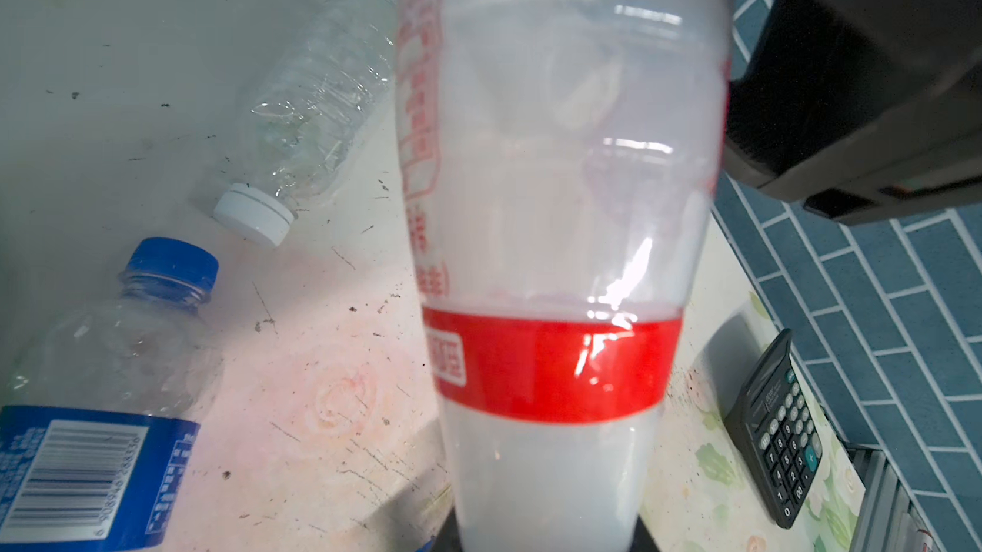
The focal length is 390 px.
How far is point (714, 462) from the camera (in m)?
0.360
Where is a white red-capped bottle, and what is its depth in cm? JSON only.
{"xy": [563, 38], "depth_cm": 4.8}
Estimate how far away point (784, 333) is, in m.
0.403
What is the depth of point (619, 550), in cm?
6.7
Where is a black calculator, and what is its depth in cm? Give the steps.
Pixel: (771, 425)
Edges: (754, 365), (795, 518)
Size in pixels = √((795 - 754)² + (518 - 365)²) = 158 px
Real size ≈ 14.8 cm
Distance from the camera = focal length × real size / size in pixels = 390 × 14.8 / 158 = 36.5 cm
